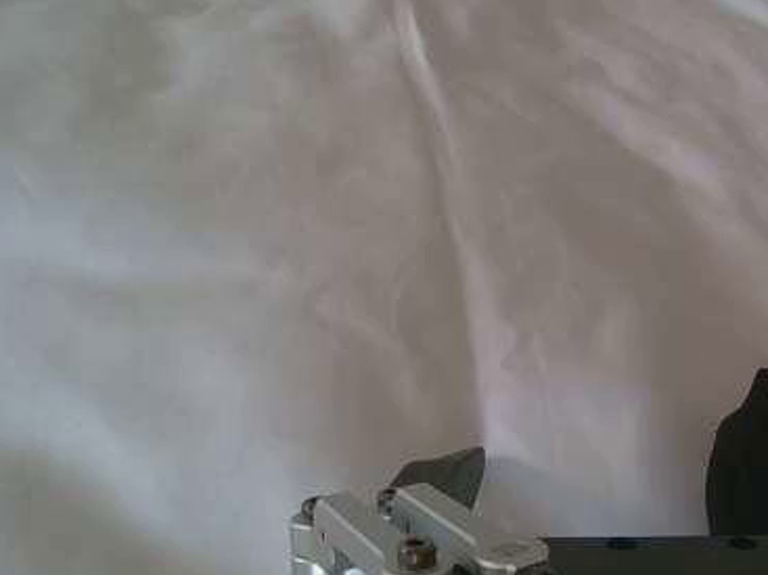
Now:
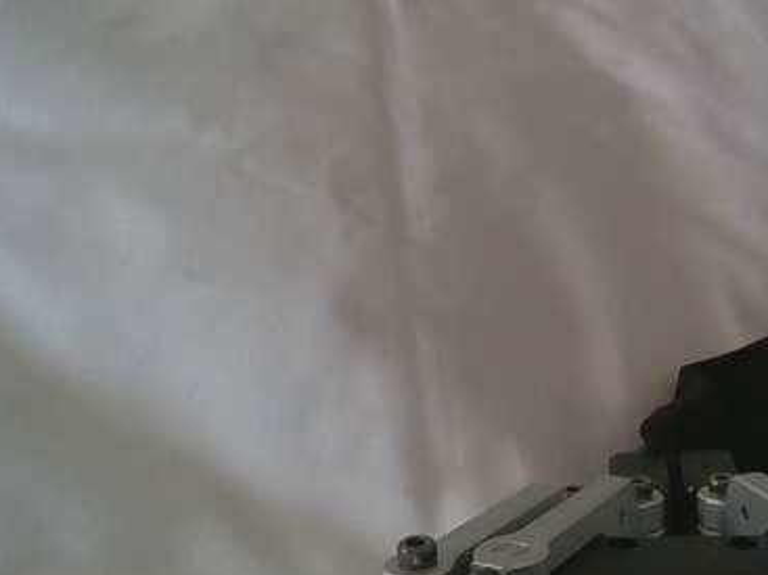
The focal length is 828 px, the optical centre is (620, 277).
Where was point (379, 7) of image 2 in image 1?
[424, 110]
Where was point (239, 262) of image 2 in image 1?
[321, 411]
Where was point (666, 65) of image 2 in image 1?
[699, 149]
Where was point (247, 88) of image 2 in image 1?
[309, 214]
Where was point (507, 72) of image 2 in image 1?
[553, 173]
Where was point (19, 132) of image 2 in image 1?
[93, 278]
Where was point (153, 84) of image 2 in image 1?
[218, 216]
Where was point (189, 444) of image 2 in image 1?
out of view
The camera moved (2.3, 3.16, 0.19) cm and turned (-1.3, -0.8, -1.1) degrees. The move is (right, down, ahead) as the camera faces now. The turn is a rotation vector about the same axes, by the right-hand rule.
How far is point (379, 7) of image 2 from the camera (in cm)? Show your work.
Match in image 1: (424, 110)
Lens distortion: small
Corrected for the turn = (424, 110) rotated by (1.3, 0.8, 1.1) degrees = (439, 87)
Disparity in y = 87 - 7 = 80 px
Pixels from centre = 87 - 277 = -190 px
Depth = (focal length * move down - pixels from centre * move ahead) / disparity = (828 * 3.16 - (-190) * 0.19) / 80 = (2616.48 - (-36.1)) / 80 = 2652.58 / 80 = 33.2 cm
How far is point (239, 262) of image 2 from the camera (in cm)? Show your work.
Match in image 1: (321, 411)
Lens distortion: small
Corrected for the turn = (321, 411) rotated by (1.3, 0.8, 1.1) degrees = (333, 386)
Disparity in y = 386 - 262 = 124 px
Pixels from centre = 386 - 277 = 109 px
Depth = (focal length * move down - pixels from centre * move ahead) / disparity = (828 * 3.16 - 109 * 0.19) / 124 = (2616.48 - 20.71) / 124 = 2595.77 / 124 = 20.9 cm
